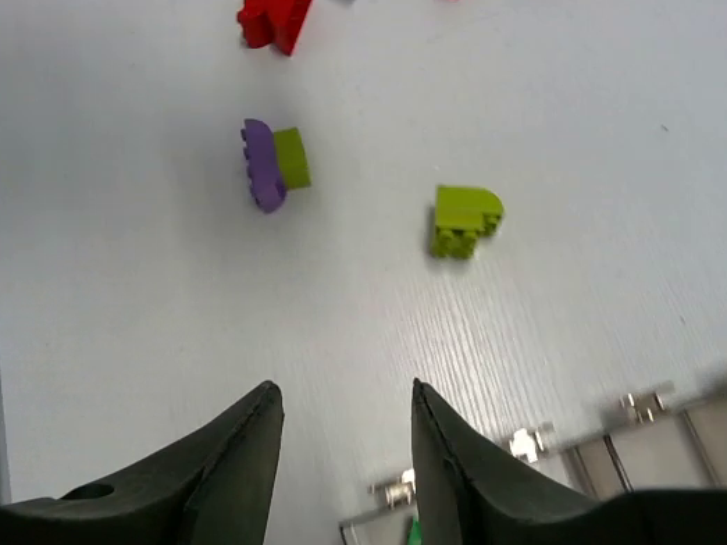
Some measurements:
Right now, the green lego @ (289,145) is 29.4 cm from the gripper tips.
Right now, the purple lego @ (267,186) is 27.6 cm from the gripper tips.
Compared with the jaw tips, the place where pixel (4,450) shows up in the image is lower.
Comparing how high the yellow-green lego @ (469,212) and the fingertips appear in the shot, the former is higher.
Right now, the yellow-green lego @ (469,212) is 24.7 cm from the gripper tips.
